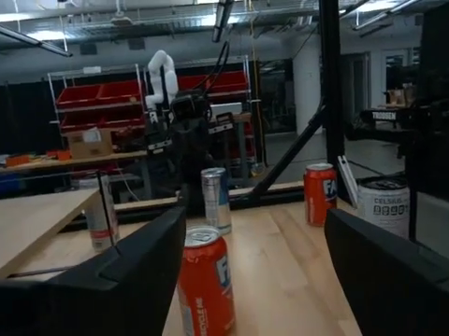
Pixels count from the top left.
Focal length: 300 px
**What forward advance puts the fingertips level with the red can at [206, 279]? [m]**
Close to 0.173 m.

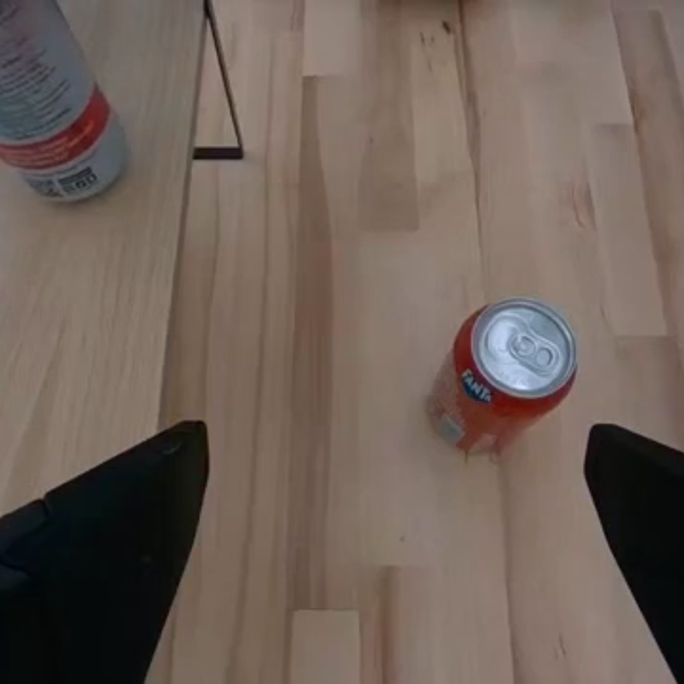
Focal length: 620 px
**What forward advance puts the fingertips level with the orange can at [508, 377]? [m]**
Close to 0.189 m.

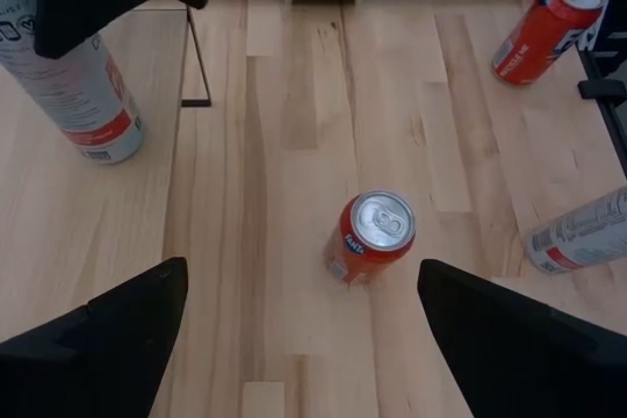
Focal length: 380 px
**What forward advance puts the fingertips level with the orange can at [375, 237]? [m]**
Close to 0.188 m.

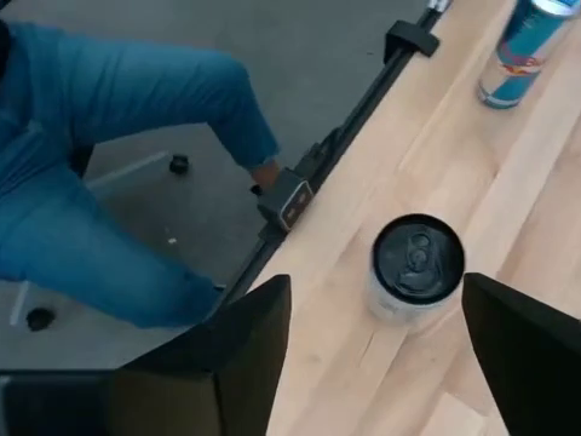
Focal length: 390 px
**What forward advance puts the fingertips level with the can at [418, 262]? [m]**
Close to 0.110 m.

